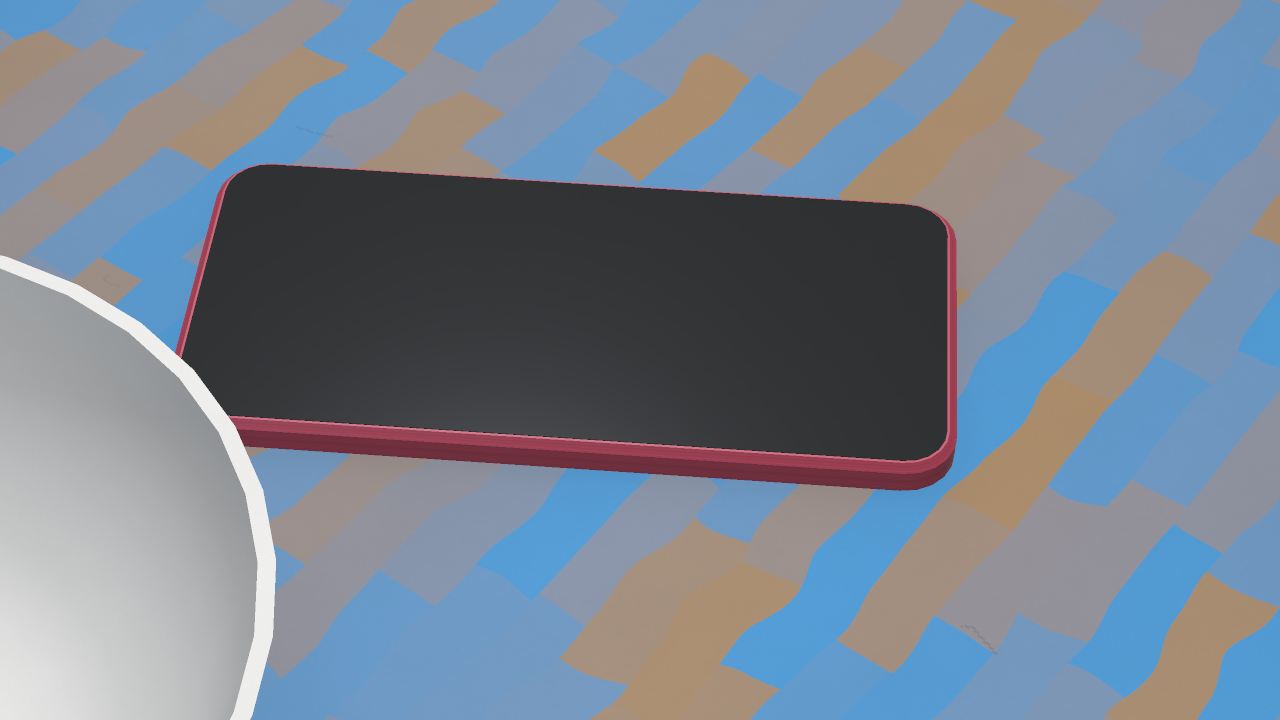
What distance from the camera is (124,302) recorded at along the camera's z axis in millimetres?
555

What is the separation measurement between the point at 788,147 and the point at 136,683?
198 mm

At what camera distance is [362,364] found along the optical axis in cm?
53.3

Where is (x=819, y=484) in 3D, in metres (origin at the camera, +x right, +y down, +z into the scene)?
(0.035, 0.024, 0.521)

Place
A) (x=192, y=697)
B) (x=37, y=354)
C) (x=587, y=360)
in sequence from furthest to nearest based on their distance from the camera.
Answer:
(x=587, y=360) → (x=37, y=354) → (x=192, y=697)

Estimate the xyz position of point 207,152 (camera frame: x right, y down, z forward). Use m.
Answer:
(-0.094, -0.045, 0.586)

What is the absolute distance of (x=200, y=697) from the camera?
1.479 ft

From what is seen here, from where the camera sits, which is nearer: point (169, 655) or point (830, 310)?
point (169, 655)

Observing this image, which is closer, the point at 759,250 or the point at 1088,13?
the point at 759,250

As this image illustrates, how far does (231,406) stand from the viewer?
52.5cm

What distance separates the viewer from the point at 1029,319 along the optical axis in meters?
0.555

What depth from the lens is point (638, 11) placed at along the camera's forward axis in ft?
2.033

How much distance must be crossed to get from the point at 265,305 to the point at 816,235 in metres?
0.114

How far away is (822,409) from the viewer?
1.726ft

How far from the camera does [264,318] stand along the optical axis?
1.774ft

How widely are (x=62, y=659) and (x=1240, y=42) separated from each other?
0.301 meters

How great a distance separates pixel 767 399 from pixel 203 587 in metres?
0.123
